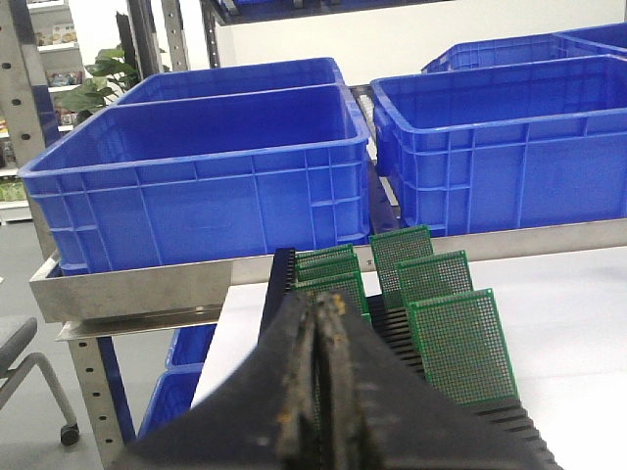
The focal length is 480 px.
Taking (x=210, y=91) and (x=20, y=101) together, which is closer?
(x=20, y=101)

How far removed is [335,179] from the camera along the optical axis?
0.589 meters

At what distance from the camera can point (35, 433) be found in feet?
5.050

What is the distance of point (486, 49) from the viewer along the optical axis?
5.804 feet

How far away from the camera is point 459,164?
587mm

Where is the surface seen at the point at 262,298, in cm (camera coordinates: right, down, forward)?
(-6.4, 10.4, 58.9)

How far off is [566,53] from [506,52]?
2.440 feet

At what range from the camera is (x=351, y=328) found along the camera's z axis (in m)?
0.101

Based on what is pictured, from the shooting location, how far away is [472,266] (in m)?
0.602

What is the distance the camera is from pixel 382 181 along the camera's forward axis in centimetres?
83.2

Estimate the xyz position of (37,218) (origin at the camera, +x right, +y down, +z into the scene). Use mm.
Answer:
(-423, 9, 741)

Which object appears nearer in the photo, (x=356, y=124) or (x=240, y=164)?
(x=240, y=164)

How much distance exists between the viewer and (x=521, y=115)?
2.824 ft

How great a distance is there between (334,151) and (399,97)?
0.326 metres

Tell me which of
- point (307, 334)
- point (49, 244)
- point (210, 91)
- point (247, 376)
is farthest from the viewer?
point (210, 91)

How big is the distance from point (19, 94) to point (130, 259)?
0.970 ft

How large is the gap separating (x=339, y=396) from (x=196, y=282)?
578 mm

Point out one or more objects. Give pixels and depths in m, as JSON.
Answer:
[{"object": "rack", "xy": [509, 416], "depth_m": 0.321}]
